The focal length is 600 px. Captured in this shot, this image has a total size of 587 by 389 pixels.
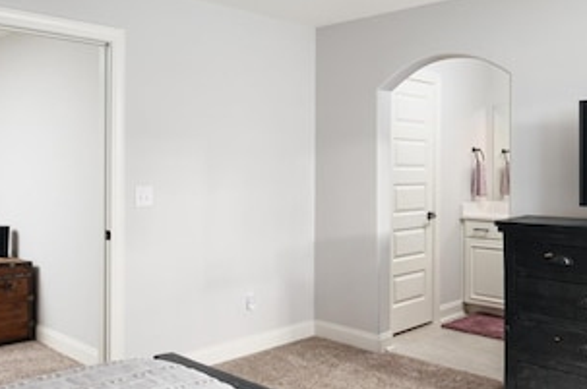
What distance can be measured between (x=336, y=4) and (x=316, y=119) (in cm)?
101

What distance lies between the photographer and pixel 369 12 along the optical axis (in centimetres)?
445

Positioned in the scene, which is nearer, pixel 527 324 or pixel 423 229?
pixel 527 324

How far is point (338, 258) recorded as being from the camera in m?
4.84

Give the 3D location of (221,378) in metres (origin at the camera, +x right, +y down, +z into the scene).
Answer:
(-0.26, 0.65, 2.13)

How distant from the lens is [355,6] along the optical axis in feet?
14.1

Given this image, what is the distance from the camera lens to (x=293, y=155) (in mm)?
4809

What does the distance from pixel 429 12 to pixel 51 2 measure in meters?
2.48

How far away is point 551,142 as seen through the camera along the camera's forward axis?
3.72 metres

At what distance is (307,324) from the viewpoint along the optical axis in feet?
16.2

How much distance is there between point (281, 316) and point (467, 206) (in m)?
2.27

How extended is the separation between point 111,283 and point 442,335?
280 centimetres

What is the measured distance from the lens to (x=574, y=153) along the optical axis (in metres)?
3.63

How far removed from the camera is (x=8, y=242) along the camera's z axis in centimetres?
491

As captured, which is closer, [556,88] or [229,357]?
[556,88]

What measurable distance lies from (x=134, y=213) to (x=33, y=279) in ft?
5.12

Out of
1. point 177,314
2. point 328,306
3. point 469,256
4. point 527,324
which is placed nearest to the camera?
point 527,324

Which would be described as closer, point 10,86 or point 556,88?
point 556,88

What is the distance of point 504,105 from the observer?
598cm

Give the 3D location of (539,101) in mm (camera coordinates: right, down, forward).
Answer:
(1471, -562, 3751)

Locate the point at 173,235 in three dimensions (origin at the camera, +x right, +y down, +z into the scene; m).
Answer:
(-0.81, 0.27, 3.99)

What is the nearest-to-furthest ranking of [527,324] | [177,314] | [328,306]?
[527,324] < [177,314] < [328,306]

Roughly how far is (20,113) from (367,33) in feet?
9.48
